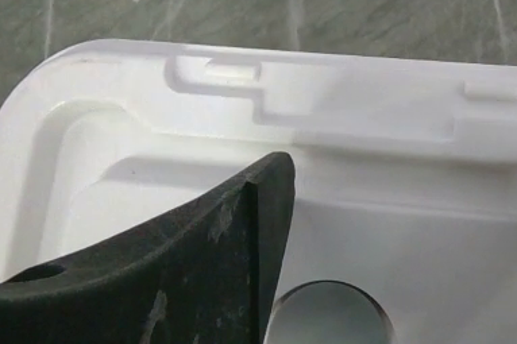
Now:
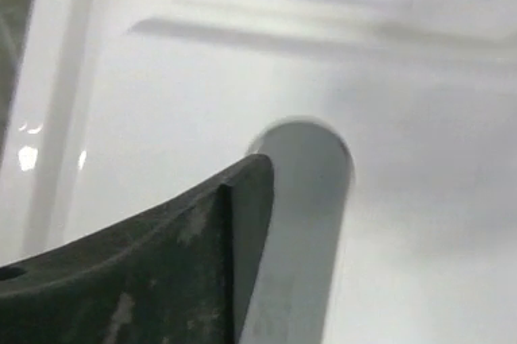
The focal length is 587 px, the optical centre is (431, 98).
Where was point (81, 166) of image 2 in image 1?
out of view
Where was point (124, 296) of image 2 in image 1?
on the gripper
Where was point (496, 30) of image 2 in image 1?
out of view
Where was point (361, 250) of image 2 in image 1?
out of view
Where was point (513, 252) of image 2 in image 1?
out of view
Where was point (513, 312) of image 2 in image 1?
out of view
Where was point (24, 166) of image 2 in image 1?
out of view
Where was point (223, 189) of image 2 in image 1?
on the gripper
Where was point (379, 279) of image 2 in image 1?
out of view
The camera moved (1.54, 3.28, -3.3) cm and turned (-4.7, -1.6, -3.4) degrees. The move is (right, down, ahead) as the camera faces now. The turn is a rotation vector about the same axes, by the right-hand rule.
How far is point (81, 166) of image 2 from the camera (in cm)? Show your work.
Match in image 1: out of view, so can't triangulate
Depth by eye: about 18.7 cm
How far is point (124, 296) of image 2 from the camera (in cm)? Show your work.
Match in image 1: it moves with the camera, so can't triangulate
Depth by eye: about 8.0 cm
